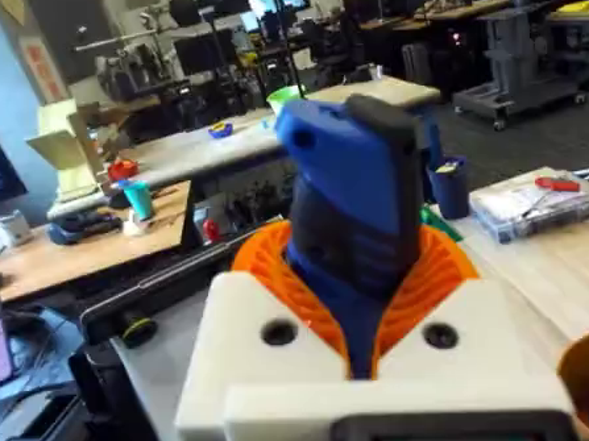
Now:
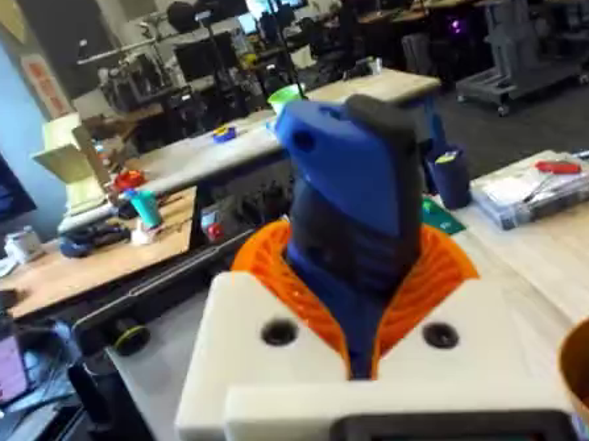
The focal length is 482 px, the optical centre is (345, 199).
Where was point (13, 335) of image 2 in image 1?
[0, 319]
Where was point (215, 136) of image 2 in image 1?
[211, 131]
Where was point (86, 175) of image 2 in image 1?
[79, 162]
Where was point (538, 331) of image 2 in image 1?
[533, 345]
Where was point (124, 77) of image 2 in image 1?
[122, 66]
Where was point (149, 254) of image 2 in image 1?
[140, 246]
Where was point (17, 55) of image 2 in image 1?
[16, 38]
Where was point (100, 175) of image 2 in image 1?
[94, 163]
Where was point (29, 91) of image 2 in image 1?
[26, 74]
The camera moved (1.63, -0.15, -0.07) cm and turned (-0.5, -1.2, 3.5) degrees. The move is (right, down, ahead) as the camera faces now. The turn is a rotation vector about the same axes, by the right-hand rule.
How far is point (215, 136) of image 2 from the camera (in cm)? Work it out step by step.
In image 1: (211, 131)
Lens distortion: small
Without the rotation = (211, 131) rotated by (0.5, 1.2, -3.5) degrees = (218, 135)
Shift in x = 218 - 215 = 3 px, too small to triangulate
Depth by eye ≈ 255.5 cm
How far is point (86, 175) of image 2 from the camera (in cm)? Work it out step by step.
In image 1: (79, 162)
Lens distortion: small
Without the rotation = (79, 162) rotated by (0.5, 1.2, -3.5) degrees = (90, 174)
Shift in x = 90 - 86 = 4 px, too small to triangulate
Depth by eye ≈ 218.9 cm
